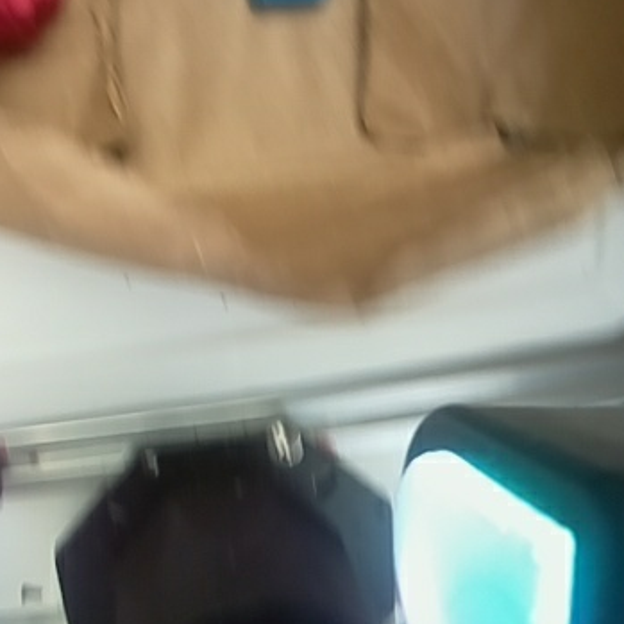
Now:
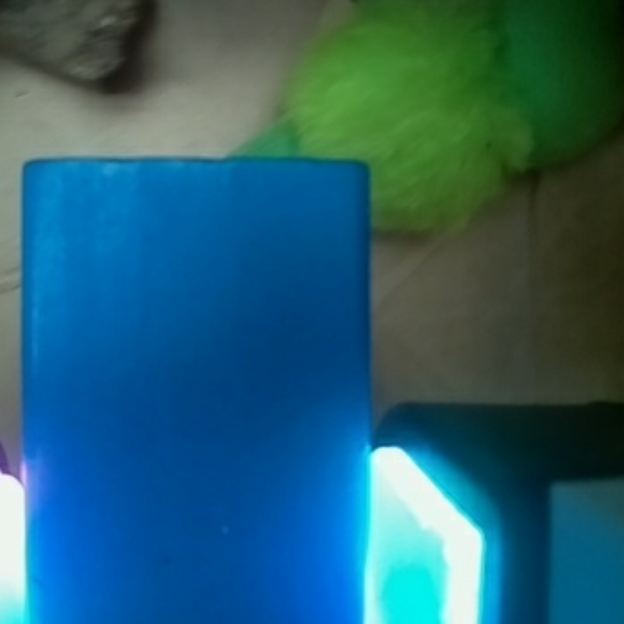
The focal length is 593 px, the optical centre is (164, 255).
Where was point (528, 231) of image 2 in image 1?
out of view
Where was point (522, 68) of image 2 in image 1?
out of view
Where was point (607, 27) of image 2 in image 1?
out of view
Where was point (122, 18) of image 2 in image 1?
out of view
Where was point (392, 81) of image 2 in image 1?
out of view
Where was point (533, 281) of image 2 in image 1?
out of view
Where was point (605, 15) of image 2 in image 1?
out of view
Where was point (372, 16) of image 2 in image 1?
out of view
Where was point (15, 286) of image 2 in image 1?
out of view
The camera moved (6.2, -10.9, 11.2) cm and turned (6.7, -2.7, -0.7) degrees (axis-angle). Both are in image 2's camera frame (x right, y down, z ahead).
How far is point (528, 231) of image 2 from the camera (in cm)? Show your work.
Match in image 1: out of view, so can't triangulate
Depth ≈ 14.0 cm
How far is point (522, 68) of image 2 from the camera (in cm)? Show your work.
Match in image 1: out of view, so can't triangulate
Depth ≈ 9.4 cm
